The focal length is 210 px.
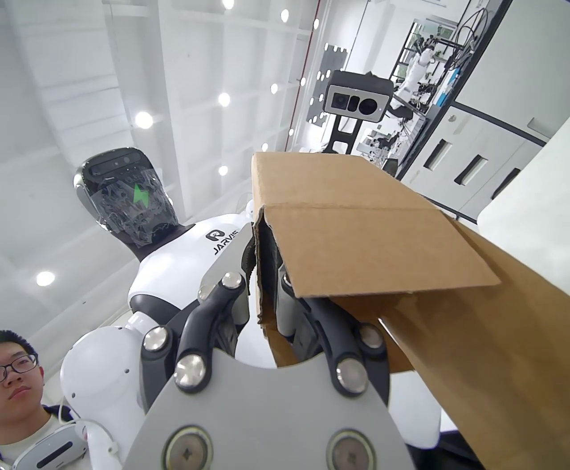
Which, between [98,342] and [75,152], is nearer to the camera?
[98,342]

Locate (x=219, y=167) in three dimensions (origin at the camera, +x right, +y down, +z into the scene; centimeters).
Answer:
(-125.8, -134.0, 462.9)

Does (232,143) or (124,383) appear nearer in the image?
(124,383)

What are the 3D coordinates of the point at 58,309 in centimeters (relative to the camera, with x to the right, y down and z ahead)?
(-343.4, 126.7, 317.4)

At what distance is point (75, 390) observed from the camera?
260mm

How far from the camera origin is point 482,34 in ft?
1.79

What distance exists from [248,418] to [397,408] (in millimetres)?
440

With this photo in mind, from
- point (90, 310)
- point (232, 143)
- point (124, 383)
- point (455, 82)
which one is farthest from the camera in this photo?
point (232, 143)

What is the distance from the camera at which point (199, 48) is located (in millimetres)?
3239

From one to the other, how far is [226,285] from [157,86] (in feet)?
13.37

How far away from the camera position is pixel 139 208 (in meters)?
0.45

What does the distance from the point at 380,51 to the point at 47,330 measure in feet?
28.12

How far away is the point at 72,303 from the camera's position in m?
3.34

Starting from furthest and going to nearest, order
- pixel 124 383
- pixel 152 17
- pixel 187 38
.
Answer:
pixel 187 38
pixel 152 17
pixel 124 383

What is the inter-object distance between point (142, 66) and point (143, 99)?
1.388ft

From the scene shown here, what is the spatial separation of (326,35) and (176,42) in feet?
13.89

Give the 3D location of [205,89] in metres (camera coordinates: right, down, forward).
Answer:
(-1.239, -2.449, 3.644)

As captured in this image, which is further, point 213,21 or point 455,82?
point 213,21

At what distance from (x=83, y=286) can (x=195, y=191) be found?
2.48 metres

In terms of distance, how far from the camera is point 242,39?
3757mm

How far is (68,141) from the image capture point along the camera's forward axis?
2.49m

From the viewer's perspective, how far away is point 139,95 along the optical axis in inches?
116.38

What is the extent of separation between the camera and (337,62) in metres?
5.38
